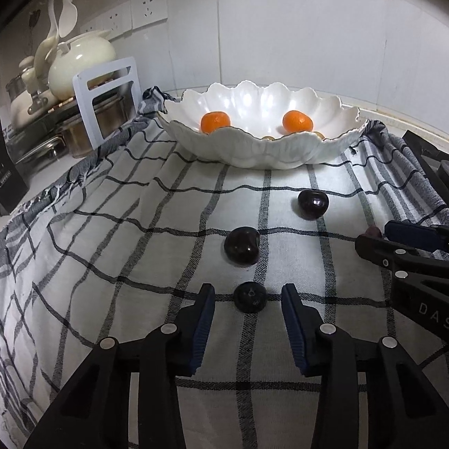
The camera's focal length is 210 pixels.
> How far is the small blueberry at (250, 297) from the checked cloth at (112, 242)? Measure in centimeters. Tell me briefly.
Somewhere around 14.1 centimeters.
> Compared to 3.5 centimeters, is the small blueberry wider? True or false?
false
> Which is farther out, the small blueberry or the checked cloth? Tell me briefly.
The checked cloth is the more distant one.
